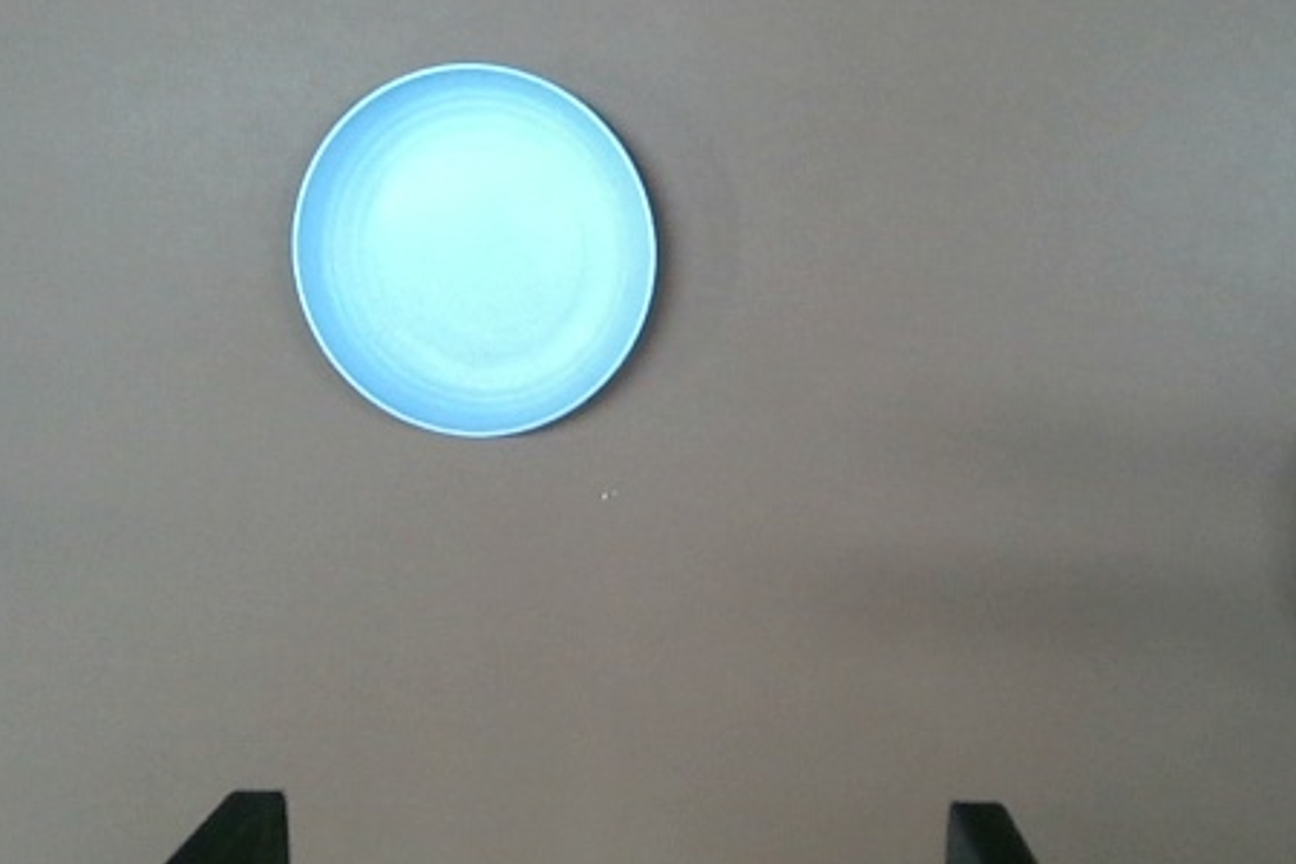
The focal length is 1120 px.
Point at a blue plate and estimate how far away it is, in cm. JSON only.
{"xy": [476, 246], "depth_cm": 61.8}
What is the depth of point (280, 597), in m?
0.662
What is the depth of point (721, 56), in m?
0.601
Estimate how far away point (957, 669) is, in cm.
64.8
